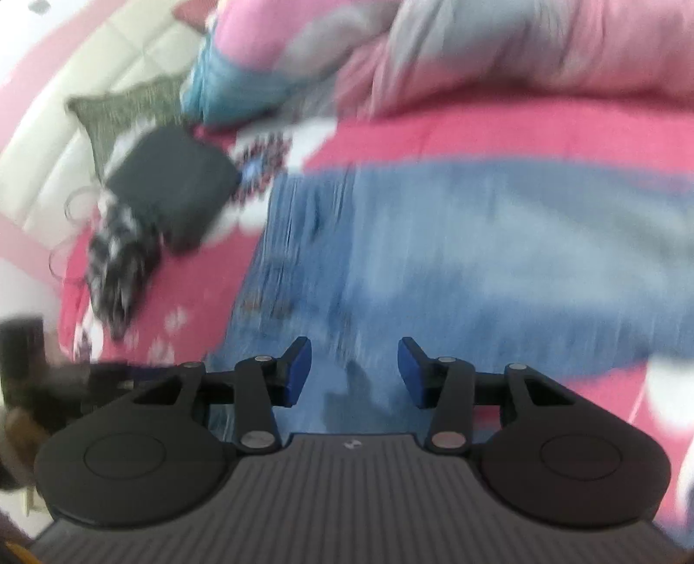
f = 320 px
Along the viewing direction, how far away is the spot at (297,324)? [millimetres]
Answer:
250 mm
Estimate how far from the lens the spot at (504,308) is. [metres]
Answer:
0.182 m
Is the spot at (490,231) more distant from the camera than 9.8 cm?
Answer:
yes
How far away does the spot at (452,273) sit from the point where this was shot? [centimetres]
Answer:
20.6 cm
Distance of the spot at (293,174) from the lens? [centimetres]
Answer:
32.5 cm
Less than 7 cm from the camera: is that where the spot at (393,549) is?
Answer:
yes
